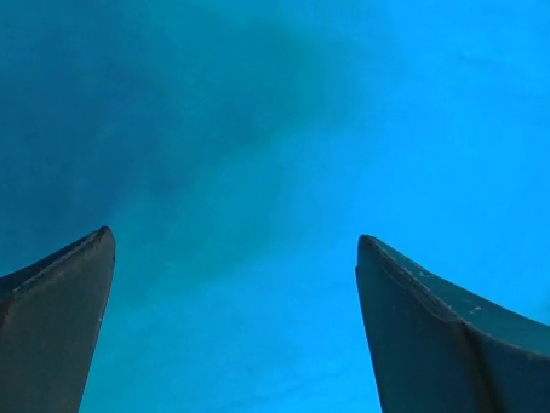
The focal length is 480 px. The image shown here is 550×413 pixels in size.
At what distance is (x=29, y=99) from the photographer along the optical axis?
129mm

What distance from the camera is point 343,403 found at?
0.349 meters

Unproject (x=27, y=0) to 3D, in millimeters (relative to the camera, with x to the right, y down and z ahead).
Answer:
(-64, -53, 116)

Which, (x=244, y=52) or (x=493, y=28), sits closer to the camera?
(x=244, y=52)

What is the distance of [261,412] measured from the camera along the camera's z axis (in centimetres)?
28.9

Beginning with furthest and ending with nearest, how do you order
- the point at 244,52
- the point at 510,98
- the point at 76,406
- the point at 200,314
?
the point at 510,98, the point at 200,314, the point at 244,52, the point at 76,406

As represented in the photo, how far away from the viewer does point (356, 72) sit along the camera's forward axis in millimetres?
194

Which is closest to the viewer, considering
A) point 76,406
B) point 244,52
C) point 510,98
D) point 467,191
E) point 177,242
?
point 76,406

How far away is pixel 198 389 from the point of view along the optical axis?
0.243 m

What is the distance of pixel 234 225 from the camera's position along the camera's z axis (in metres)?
0.199

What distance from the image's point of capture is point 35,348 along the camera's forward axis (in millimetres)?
96

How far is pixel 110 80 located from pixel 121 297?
87 millimetres

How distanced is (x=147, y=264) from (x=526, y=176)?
0.272 m

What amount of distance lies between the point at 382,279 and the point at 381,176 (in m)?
0.123

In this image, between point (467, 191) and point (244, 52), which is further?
point (467, 191)

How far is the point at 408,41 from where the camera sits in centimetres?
20.2

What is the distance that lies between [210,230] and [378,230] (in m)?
0.107

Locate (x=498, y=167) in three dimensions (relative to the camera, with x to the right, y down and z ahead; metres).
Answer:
(0.140, -0.025, 0.302)

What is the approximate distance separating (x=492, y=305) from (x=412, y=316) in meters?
0.015

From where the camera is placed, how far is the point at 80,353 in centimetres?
12.1

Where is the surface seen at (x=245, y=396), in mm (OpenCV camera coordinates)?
(-17, 107, 270)

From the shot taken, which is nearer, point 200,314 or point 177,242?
point 177,242

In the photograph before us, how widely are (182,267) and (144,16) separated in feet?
0.327
